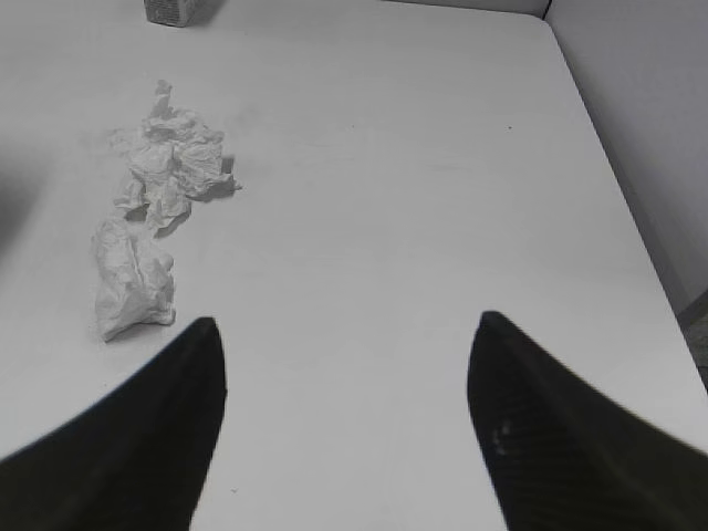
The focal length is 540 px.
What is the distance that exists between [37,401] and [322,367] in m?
0.17

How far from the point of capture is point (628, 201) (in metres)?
0.51

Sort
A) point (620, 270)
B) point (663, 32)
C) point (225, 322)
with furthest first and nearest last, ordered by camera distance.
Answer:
point (663, 32)
point (620, 270)
point (225, 322)

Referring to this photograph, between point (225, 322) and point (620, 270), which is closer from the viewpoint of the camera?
point (225, 322)

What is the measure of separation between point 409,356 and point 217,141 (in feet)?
0.78

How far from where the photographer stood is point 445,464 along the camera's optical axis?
12.40 inches

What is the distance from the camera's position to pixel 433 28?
0.61m

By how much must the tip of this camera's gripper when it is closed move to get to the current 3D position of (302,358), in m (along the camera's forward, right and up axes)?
(0.227, -0.033, -0.047)

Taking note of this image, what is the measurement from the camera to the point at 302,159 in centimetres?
46.2

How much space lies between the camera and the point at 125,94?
1.627ft

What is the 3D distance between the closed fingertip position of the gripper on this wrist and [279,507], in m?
0.21

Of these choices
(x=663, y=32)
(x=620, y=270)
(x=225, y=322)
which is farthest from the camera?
(x=663, y=32)

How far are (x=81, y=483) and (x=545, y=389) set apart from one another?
0.07 metres

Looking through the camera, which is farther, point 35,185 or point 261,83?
point 261,83

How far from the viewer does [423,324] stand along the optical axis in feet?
1.22

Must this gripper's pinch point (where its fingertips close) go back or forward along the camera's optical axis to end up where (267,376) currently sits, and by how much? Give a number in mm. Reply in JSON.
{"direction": "forward", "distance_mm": 218}

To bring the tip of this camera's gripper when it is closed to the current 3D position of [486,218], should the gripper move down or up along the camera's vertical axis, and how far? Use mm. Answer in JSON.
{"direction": "up", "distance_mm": 47}

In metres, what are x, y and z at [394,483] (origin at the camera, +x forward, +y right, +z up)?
(0.306, 0.021, -0.134)

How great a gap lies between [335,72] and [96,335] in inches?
13.19

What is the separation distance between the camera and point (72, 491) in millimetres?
62

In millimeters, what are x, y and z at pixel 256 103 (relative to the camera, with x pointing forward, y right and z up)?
(504, -93, 132)

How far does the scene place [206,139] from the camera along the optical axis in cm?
44.7

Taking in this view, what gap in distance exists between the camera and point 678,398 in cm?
35.3

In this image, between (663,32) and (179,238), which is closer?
(179,238)

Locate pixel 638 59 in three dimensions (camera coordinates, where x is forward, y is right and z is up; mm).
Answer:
(512, 264, 174)

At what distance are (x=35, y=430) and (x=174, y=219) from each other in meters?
0.17
